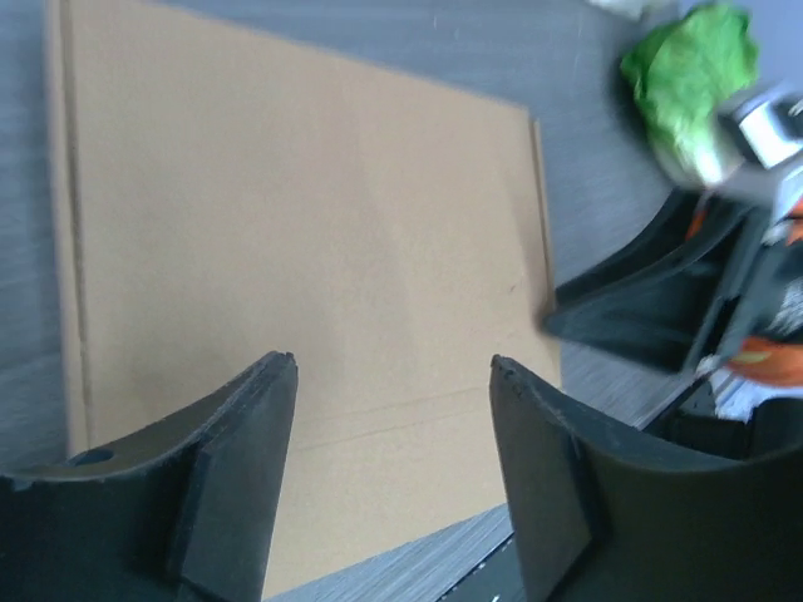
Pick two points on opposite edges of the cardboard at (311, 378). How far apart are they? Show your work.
True size ~ 23.9 cm
Opposite edges: (291, 43), (324, 574)
Apparent size = sqrt((324 - 291)**2 + (574 - 43)**2) = 532 px
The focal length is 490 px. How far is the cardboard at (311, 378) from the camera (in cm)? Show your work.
Distance = focal length * true size / apparent size = 490 * 23.9 / 532 = 22.0 cm
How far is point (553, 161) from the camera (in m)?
0.43
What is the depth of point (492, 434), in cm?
27.8
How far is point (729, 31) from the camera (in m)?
0.45
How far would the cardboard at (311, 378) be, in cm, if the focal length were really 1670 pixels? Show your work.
Distance = focal length * true size / apparent size = 1670 * 23.9 / 532 = 75.0 cm
